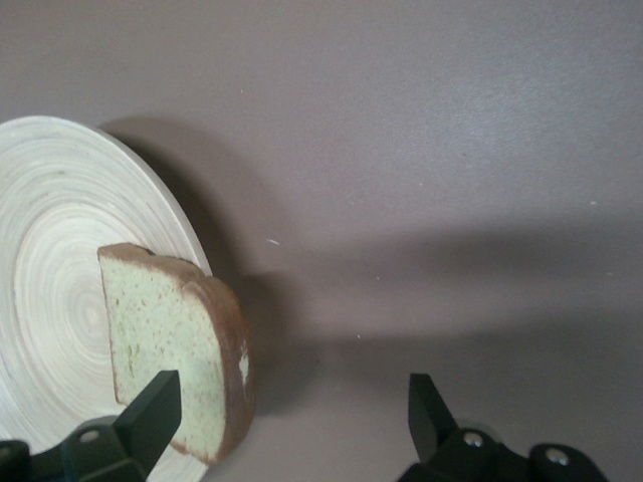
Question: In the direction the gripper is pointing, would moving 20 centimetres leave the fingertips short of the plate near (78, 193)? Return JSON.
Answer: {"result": false}

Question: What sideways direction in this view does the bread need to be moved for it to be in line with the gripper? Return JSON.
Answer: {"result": "right"}

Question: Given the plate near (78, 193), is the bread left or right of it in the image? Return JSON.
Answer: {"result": "right"}

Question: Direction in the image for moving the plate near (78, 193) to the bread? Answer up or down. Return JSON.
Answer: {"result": "down"}

